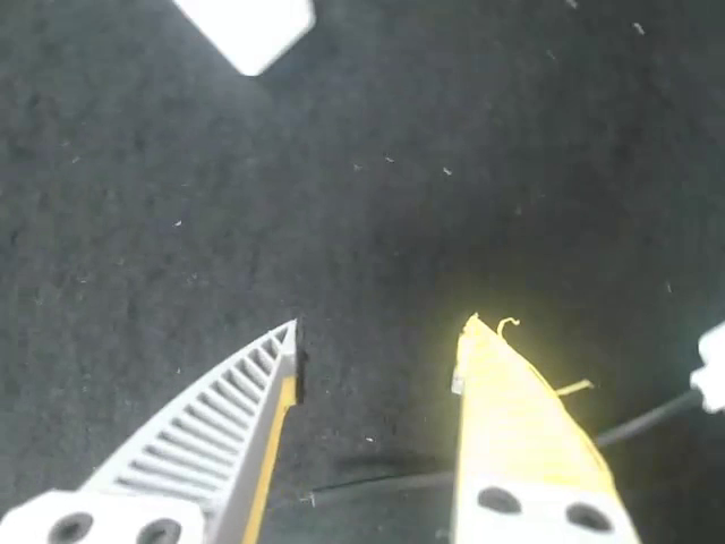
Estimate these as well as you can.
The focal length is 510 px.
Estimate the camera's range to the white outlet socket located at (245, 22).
about 15.2cm
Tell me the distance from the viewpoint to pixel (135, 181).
about 17.1cm
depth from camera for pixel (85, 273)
about 17.2cm
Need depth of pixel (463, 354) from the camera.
about 10.6cm
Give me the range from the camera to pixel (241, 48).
about 15.6cm
